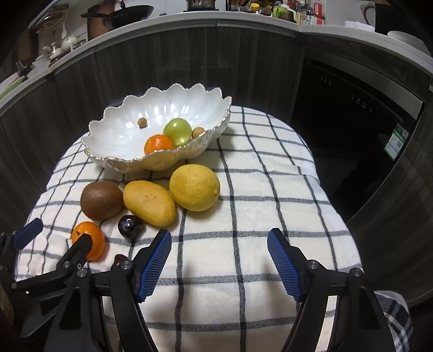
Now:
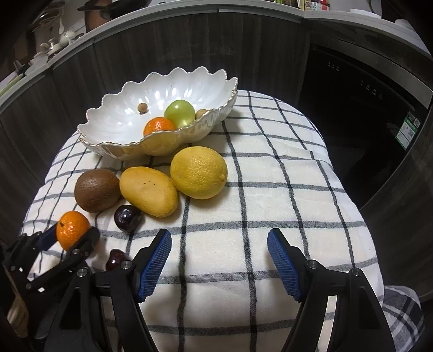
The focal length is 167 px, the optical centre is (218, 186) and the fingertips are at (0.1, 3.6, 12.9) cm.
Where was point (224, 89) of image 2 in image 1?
[219, 108]
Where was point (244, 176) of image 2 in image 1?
[235, 191]
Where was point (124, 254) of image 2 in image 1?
[128, 258]
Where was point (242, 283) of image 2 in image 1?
[232, 285]
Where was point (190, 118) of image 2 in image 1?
[187, 136]
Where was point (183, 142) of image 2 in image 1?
[180, 158]
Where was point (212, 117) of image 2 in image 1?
[207, 137]
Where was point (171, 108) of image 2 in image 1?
[170, 126]
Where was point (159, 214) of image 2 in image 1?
[159, 224]
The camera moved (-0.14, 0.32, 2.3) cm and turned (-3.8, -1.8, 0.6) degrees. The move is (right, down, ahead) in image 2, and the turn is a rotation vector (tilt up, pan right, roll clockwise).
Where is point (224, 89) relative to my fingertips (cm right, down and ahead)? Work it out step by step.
In image 1: (219, 108)
Lens distortion: too large to triangulate
Depth by eye: about 26.2 cm
Right of the camera: about 1.0 cm
Down from the camera: about -17.1 cm
From the fingertips = (right, down, depth) - fingertips = (1.0, -17.1, 26.2) - (0.1, 3.6, 12.9) = (0.9, -20.7, 13.3) cm
Between the fingers? no
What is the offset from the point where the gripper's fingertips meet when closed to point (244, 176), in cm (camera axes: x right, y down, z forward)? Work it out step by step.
In image 1: (235, 191)
Lens distortion: small
Without the rotation = (235, 191) rotated by (3.8, 1.8, -0.6) degrees = (240, 180)
Disparity in x = 240 - 244 = -4 px, too small to triangulate
Depth by eye: about 20.4 cm
Right of the camera = (x - centre x) * depth / focal length = (244 - 218) * 20.4 / 167 = 3.2 cm
Down from the camera = (y - centre y) * depth / focal length = (176 - 186) * 20.4 / 167 = -1.2 cm
From the fingertips = (right, down, depth) - fingertips = (3.2, -1.2, 20.4) - (0.1, 3.6, 12.9) = (3.1, -4.8, 7.5) cm
Between the fingers? no
